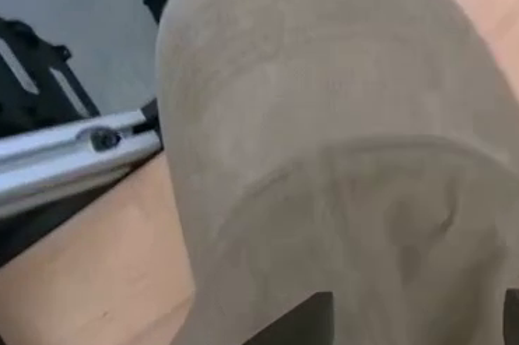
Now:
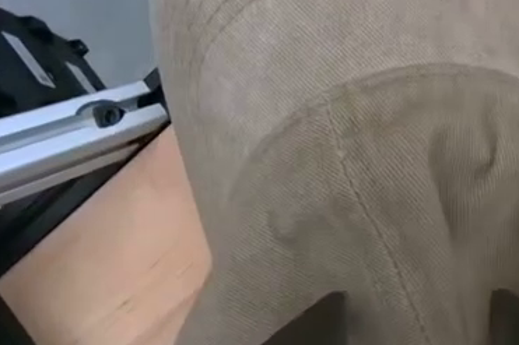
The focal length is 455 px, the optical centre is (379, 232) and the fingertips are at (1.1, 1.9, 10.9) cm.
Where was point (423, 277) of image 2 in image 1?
[381, 315]
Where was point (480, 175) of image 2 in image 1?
[438, 232]
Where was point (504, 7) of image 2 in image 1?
[473, 88]
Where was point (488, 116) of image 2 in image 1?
[450, 183]
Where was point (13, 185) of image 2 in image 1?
[5, 201]
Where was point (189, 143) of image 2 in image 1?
[183, 176]
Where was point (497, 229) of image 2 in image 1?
[451, 276]
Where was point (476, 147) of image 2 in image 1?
[436, 208]
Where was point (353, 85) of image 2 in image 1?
[338, 147]
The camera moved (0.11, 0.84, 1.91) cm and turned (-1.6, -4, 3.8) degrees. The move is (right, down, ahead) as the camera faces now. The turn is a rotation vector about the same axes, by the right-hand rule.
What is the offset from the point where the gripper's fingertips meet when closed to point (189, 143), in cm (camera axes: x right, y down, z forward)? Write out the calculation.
Match in image 1: (183, 176)
Lens distortion: small
With the camera's turn undone = (183, 176) rotated by (1.6, 4, -3.8) degrees = (215, 177)
Disparity in y = 177 - 143 = 34 px
Pixels from centre = 177 - 232 = -55 px
Depth = (focal length * move down - pixels from centre * move ahead) / disparity = (455 * 0.84 - (-55) * 1.91) / 34 = (382.2 - (-105.05)) / 34 = 487.25 / 34 = 14.3 cm
Right of the camera = (x - centre x) * depth / focal length = (189 - 379) * 14.3 / 455 = -6.0 cm
Down from the camera = (y - centre y) * depth / focal length = (143 - 232) * 14.3 / 455 = -2.8 cm
Offset = (right, down, depth) - fingertips = (-6.0, -2.8, 14.3) - (1.1, 1.9, 10.9) = (-7.1, -4.7, 3.4) cm
Between the fingers? no
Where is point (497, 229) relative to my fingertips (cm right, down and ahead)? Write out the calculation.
Match in image 1: (451, 276)
Lens distortion: small
With the camera's turn undone = (451, 276) rotated by (1.6, 4, -3.8) degrees = (486, 258)
Disparity in y = 258 - 229 = 29 px
Pixels from centre = 258 - 232 = 26 px
Depth = (focal length * move down - pixels from centre * move ahead) / disparity = (455 * 0.84 - 26 * 1.91) / 29 = (382.2 - 49.66) / 29 = 332.54 / 29 = 11.5 cm
Right of the camera = (x - centre x) * depth / focal length = (497 - 379) * 11.5 / 455 = 3.0 cm
Down from the camera = (y - centre y) * depth / focal length = (229 - 232) * 11.5 / 455 = -0.1 cm
Offset = (right, down, depth) - fingertips = (3.0, -0.1, 11.5) - (1.1, 1.9, 10.9) = (1.9, -2.0, 0.6) cm
Between the fingers? maybe
